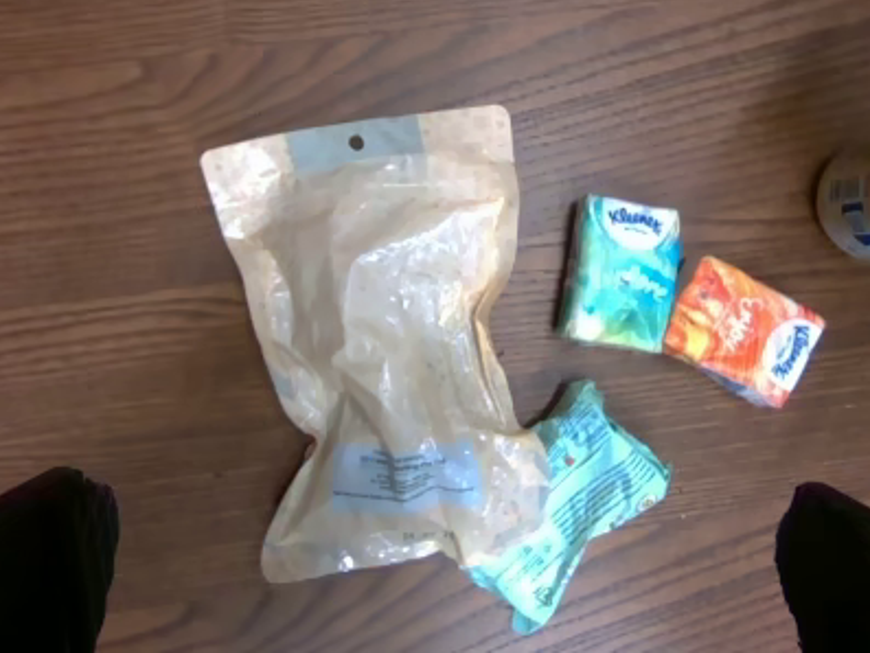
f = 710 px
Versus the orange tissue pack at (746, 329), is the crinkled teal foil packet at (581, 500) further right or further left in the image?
left
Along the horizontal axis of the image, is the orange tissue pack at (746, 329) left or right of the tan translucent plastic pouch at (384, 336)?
right
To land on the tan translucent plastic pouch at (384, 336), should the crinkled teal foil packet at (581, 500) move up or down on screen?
up
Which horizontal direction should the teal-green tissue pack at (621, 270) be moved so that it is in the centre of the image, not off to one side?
left
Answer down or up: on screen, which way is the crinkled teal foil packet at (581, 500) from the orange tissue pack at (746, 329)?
down
